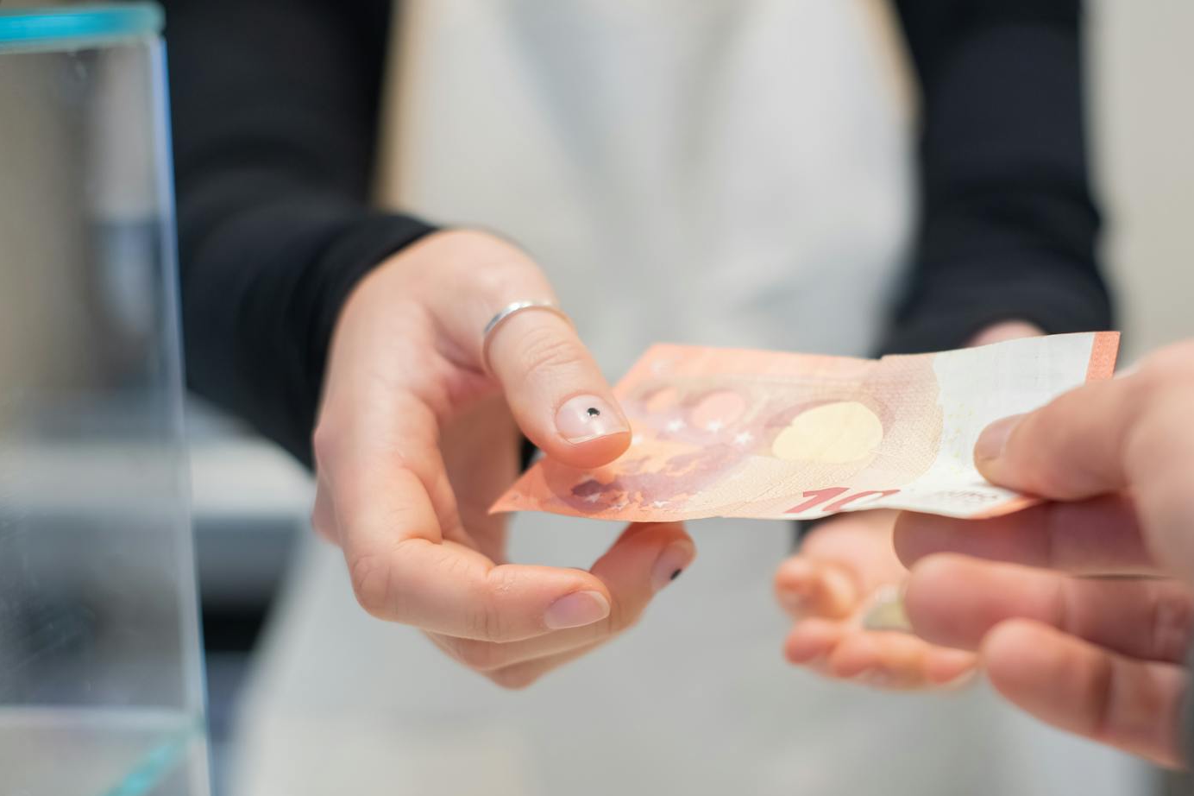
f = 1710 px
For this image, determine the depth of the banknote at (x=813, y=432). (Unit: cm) 33.3 cm
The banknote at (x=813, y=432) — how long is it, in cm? 12.0 cm
